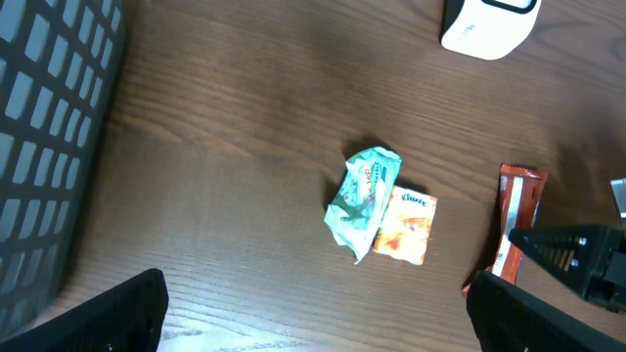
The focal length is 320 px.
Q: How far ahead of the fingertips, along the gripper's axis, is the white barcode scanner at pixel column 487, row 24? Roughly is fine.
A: approximately 12 in
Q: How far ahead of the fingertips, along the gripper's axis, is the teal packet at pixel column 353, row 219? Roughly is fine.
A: approximately 7 in
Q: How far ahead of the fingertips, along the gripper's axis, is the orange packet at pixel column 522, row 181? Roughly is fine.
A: approximately 10 in
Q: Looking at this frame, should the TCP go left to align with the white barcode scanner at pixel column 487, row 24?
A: no
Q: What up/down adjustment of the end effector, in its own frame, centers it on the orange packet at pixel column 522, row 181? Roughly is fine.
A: 4 in down
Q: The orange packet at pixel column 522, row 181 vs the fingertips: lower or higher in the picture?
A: higher
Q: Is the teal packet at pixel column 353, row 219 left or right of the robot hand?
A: right
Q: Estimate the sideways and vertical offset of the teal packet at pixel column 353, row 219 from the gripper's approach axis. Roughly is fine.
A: 1 in right, 4 in down
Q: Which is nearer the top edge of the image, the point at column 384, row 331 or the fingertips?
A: the fingertips
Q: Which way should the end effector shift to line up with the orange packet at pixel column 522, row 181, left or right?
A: right
